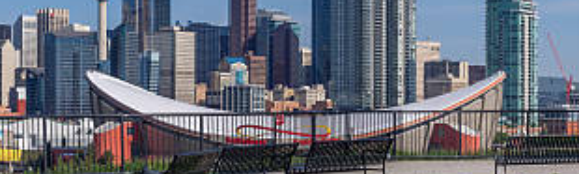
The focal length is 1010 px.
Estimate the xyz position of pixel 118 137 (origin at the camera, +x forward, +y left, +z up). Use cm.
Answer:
(1714, 293, -87)

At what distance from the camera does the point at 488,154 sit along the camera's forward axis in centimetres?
2052

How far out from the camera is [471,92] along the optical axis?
2310 inches

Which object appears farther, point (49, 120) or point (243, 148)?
point (49, 120)

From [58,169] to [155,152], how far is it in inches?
94.7

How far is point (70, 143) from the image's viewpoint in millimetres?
16603

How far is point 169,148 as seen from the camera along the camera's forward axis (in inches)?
788

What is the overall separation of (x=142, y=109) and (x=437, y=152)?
108ft

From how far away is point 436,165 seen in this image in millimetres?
18463

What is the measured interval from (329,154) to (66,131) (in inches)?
218

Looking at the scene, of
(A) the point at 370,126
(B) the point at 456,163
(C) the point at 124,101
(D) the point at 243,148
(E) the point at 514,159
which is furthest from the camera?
(C) the point at 124,101

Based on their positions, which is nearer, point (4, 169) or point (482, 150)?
point (4, 169)

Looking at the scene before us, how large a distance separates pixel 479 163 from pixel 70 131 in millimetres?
7514

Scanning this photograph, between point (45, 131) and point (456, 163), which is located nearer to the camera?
point (45, 131)

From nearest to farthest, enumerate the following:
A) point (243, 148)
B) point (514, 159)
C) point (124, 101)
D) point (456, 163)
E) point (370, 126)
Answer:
1. point (243, 148)
2. point (514, 159)
3. point (456, 163)
4. point (370, 126)
5. point (124, 101)

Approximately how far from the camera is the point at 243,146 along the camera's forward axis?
39.7 feet

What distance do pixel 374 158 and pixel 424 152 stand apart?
6697 mm

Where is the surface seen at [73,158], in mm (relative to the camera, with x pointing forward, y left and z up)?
(16046, 3472, -1149)

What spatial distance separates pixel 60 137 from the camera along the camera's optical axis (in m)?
16.9

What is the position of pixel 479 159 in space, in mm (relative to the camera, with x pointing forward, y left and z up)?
(19847, -3617, -1393)

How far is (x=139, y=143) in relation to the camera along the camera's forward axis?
1704 cm

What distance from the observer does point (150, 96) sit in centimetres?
5952

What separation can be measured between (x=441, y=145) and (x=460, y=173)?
6662 mm
